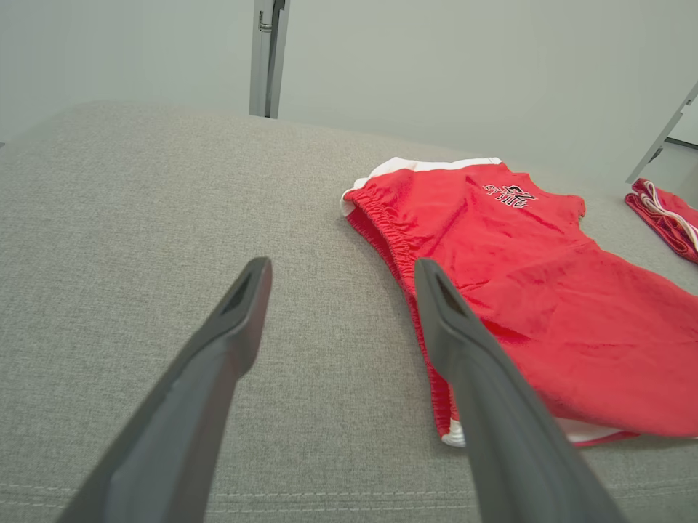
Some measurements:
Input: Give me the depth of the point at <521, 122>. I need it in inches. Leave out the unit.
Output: 31.7
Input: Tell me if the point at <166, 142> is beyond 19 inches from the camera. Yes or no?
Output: no
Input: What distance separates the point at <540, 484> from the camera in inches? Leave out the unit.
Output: 2.1
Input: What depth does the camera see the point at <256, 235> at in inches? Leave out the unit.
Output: 10.7
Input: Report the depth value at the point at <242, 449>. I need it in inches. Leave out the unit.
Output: 7.4
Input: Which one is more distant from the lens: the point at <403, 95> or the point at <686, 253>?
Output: point at <403, 95>
